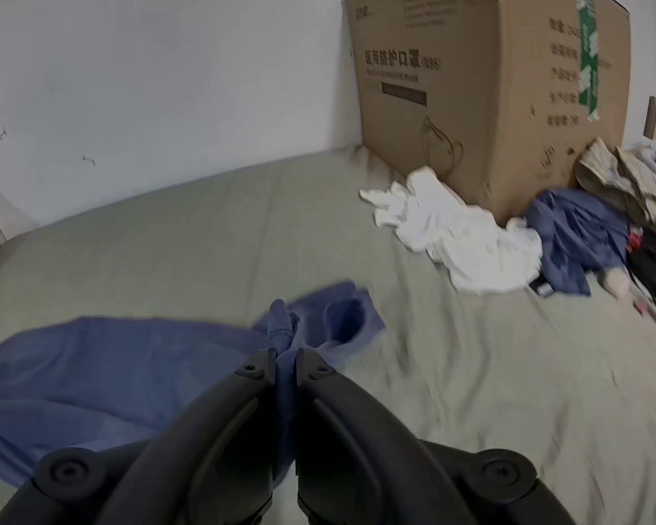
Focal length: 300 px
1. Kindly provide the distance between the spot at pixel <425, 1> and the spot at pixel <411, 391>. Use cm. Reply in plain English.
The segment joining the spot at pixel <425, 1> and the spot at pixel <411, 391> has a length of 61.7cm.
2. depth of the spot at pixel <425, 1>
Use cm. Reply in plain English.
From the viewpoint of this photo, the spot at pixel <425, 1> is 38.8cm away.
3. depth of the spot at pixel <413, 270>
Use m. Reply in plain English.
The distance from the camera to the spot at pixel <413, 270> is 0.451m.
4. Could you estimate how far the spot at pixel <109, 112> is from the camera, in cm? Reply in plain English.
The distance between the lens and the spot at pixel <109, 112> is 66.5cm.
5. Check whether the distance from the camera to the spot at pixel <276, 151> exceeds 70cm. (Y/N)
Y
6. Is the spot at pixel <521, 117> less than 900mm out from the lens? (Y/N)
Y
